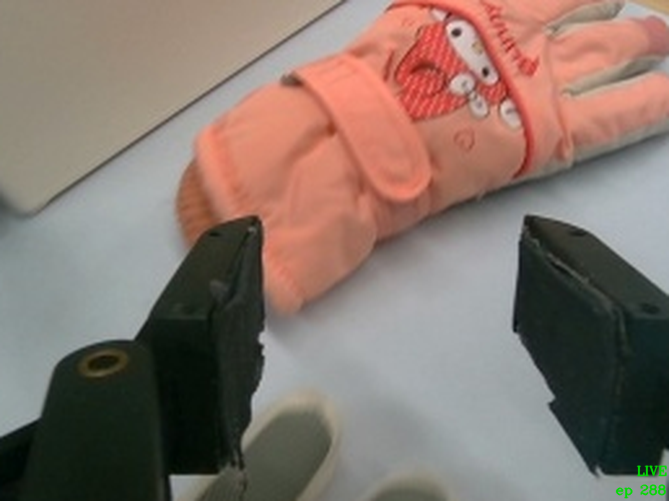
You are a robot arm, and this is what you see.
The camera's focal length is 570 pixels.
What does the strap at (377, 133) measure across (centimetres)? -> About 2.2 cm
